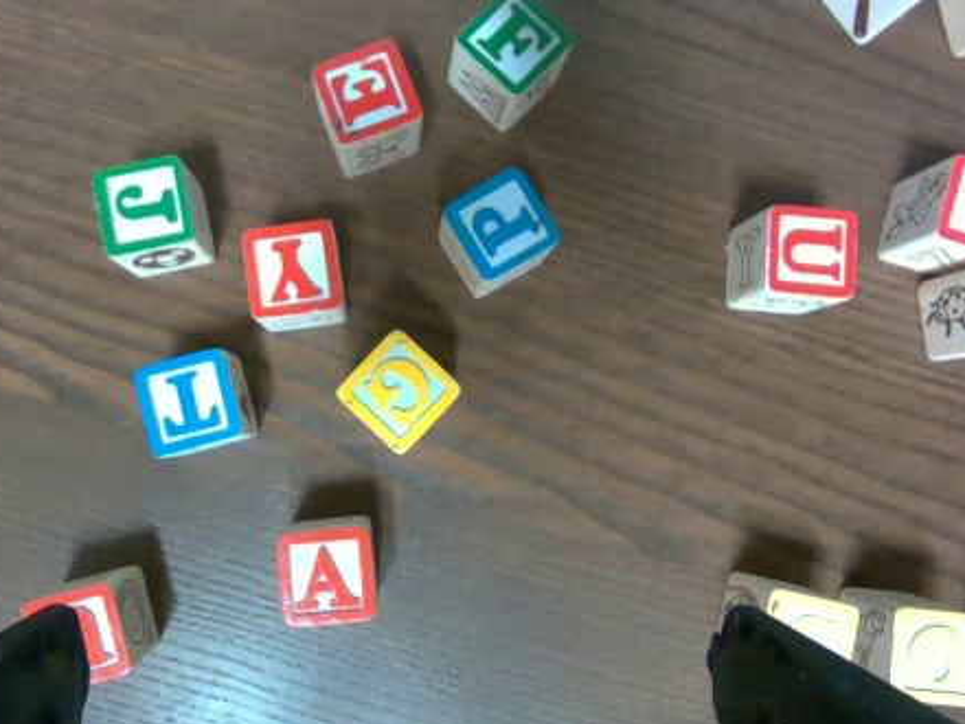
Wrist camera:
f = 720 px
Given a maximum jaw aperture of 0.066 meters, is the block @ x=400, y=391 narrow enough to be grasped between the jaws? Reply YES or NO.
YES.

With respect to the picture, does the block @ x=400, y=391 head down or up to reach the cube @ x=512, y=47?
up

